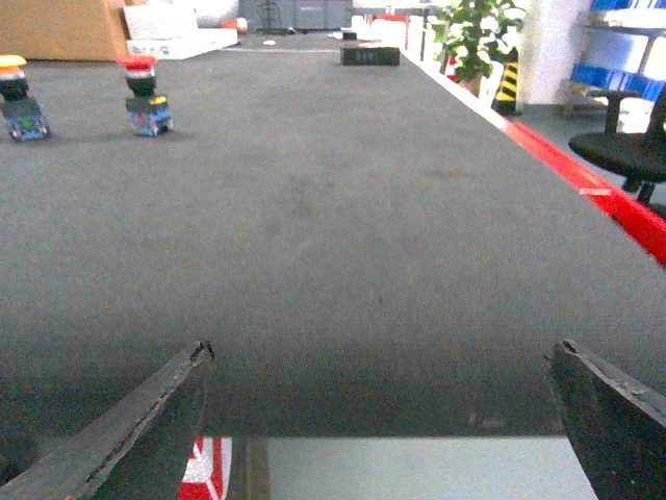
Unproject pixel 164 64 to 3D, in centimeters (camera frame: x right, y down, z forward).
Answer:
(-44.4, -49.6, 105.5)

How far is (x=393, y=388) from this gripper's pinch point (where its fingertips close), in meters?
0.108

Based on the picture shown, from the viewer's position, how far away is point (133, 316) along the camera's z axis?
0.214m

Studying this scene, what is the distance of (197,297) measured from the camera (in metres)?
0.224

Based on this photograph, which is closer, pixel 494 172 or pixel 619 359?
pixel 619 359

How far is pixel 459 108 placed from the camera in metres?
0.631

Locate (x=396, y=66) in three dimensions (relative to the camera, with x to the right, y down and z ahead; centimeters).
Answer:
(14.4, -48.9, 105.2)

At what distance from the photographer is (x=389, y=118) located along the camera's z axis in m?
0.569

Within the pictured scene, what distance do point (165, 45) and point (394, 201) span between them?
1075 millimetres

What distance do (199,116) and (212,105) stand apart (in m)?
0.070

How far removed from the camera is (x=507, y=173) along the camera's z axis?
38.3 centimetres

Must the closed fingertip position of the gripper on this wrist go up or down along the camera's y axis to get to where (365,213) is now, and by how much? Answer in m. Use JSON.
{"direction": "up", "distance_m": 0.057}

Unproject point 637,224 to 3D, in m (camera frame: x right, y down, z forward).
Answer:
(0.227, -0.027, 0.317)

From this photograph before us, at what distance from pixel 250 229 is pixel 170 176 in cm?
12.9

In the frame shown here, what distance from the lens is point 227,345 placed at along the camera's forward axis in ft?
0.667

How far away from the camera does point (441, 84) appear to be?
2.677 ft

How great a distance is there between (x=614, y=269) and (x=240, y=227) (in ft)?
0.774

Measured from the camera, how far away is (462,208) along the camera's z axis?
31.5 centimetres

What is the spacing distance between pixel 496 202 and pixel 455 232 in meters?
0.068

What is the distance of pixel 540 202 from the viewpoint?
1.069ft

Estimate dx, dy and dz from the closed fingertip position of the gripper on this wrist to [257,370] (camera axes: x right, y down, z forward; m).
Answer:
(-0.048, 0.030, 0.098)

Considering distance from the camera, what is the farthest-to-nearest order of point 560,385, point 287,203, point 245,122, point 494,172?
point 245,122
point 494,172
point 287,203
point 560,385

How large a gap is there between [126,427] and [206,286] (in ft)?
0.541

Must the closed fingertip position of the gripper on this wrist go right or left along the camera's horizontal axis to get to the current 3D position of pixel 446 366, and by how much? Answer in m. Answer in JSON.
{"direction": "right", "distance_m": 0.043}

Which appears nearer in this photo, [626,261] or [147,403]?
[147,403]

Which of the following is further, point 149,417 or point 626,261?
point 626,261

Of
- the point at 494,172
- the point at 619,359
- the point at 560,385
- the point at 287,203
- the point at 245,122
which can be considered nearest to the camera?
the point at 560,385
